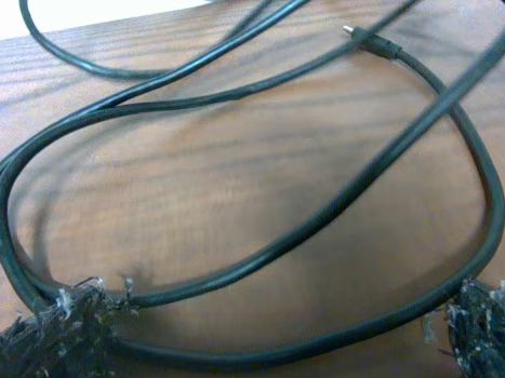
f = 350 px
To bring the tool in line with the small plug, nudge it right.
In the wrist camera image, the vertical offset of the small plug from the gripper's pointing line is 2.6 inches up.
